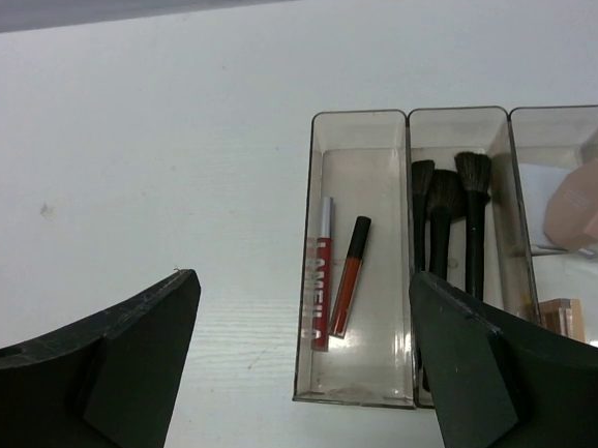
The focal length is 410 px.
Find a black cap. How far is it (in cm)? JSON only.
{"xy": [361, 229], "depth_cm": 35.3}
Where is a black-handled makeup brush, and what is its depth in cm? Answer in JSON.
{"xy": [474, 166], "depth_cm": 35.3}
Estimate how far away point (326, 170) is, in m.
0.390
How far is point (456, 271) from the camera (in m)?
0.340
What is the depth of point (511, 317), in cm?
9.6
